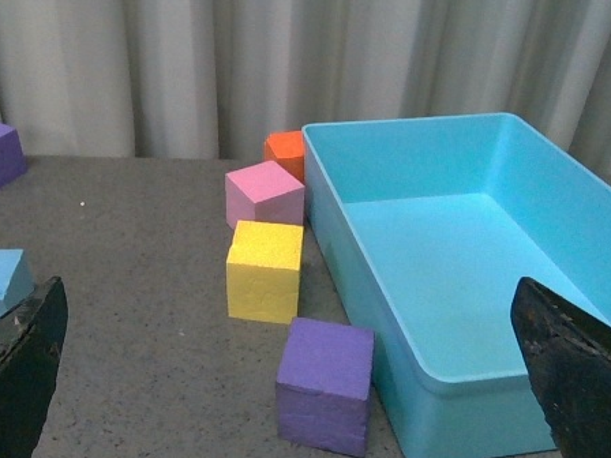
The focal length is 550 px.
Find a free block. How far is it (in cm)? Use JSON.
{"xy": [322, 380], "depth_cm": 34.1}
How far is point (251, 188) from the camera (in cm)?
53.6
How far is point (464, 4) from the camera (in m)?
0.67
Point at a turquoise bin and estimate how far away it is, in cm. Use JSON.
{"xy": [434, 211], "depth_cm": 60.9}
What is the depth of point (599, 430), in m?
0.08
